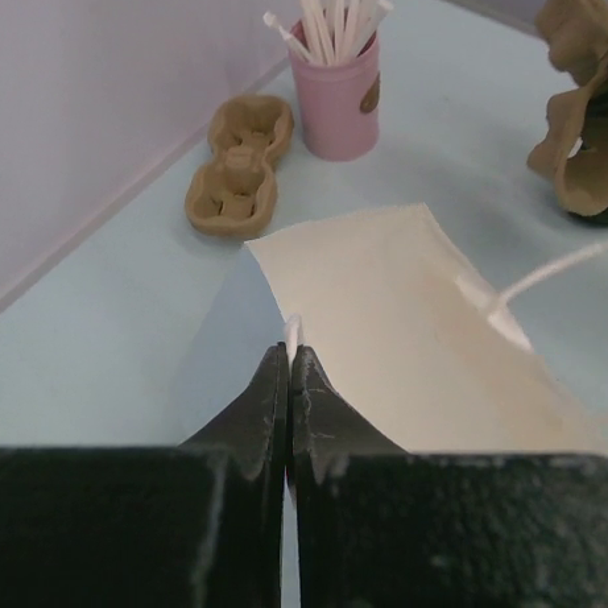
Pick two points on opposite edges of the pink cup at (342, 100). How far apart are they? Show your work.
True size ≈ 9.9 cm
Endpoints: (299, 108), (379, 94)
Size in the image = sqrt((379 - 299)^2 + (108 - 94)^2) = 81 px
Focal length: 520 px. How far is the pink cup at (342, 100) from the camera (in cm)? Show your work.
Depth = focal length * true size / size in the image = 520 * 9.9 / 81 = 63.6 cm
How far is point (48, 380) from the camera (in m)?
0.62
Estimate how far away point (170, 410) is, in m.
0.58
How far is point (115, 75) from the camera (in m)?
0.63
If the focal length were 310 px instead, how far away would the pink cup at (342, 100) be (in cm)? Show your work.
Depth = focal length * true size / size in the image = 310 * 9.9 / 81 = 37.9 cm
